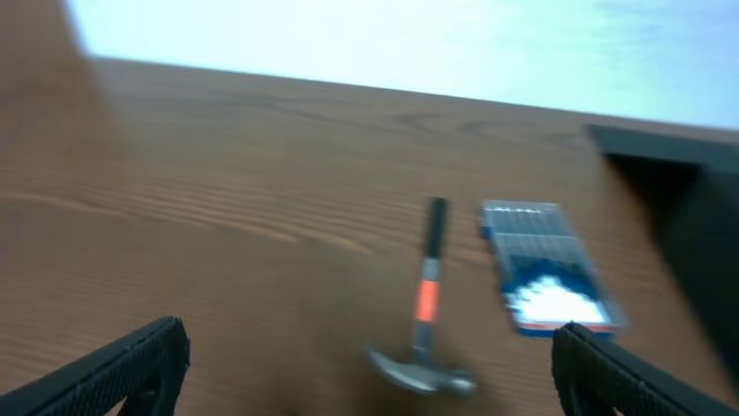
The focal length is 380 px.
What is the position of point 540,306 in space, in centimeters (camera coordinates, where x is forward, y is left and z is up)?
(26.9, -12.2, -7.0)

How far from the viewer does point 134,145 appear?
0.421 meters

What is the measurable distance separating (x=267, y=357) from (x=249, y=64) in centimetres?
51.2

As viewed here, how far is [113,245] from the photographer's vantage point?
0.978ft

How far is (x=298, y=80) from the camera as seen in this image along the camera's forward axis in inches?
23.41

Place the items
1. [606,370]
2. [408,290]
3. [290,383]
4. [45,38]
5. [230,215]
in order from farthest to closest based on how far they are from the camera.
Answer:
[45,38] > [230,215] > [408,290] > [290,383] > [606,370]

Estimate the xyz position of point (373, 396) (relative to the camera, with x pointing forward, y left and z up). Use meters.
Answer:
(0.216, -0.001, -0.109)

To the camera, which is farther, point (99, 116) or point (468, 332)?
point (99, 116)

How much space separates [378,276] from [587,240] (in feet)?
0.641

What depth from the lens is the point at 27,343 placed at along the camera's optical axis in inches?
9.03

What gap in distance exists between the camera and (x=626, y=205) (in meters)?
0.379

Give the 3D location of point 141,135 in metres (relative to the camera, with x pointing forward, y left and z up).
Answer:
(0.438, 0.271, 0.086)

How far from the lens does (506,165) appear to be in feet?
1.400

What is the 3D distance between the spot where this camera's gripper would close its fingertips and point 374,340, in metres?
0.158

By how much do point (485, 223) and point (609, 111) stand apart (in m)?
0.366

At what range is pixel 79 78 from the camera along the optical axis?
55.9 centimetres

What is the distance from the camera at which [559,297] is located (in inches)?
10.86

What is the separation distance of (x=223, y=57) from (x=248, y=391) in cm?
55.0

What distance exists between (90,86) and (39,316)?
0.430m

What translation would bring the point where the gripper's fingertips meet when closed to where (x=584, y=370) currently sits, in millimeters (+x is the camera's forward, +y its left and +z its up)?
(-14, -48, -2)

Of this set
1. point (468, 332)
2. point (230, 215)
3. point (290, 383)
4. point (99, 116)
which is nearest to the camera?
point (290, 383)

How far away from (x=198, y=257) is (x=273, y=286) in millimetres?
69

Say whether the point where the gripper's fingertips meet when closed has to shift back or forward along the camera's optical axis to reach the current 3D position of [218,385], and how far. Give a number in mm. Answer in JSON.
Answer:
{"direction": "forward", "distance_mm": 121}

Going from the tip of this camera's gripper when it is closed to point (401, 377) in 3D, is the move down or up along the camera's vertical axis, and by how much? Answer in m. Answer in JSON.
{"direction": "down", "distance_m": 0.063}

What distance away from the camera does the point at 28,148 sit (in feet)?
1.321

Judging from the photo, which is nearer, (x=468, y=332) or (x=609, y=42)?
(x=468, y=332)

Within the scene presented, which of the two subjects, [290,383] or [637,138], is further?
[637,138]
